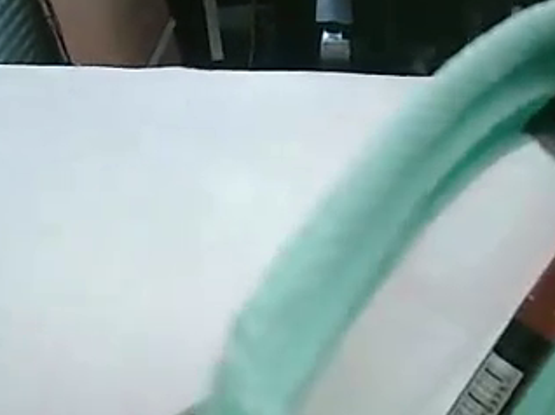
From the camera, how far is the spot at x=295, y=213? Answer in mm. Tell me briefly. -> The z-distance from the camera to the spot at x=295, y=213 is 389 millimetres.
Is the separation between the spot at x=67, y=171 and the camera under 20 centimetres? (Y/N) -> N
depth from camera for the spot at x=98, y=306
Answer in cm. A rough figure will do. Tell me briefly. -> Along the camera's viewing axis, the spot at x=98, y=306 is 35 centimetres out.
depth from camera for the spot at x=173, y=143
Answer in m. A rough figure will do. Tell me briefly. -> The spot at x=173, y=143 has a depth from the camera of 0.45 metres.
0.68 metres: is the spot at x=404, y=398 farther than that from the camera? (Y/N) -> N
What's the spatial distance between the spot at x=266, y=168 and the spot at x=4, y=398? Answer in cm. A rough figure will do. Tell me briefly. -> Measured point to point, the spot at x=266, y=168 and the spot at x=4, y=398 are 18 centimetres apart.
